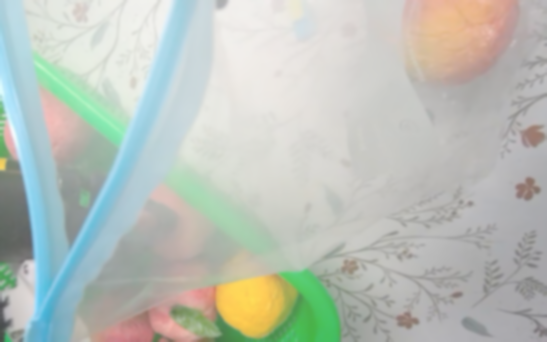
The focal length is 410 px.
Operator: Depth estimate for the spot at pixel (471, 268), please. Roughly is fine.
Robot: 387 mm
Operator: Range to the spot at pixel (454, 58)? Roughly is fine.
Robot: 301 mm
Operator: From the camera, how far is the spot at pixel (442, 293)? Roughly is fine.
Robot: 398 mm
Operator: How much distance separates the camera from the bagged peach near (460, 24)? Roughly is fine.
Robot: 292 mm
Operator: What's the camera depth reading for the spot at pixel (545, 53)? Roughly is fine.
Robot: 330 mm
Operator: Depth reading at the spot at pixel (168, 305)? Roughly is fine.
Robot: 346 mm
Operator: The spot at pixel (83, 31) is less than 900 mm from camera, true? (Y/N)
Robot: Y
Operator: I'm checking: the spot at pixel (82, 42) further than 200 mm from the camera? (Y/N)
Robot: Y
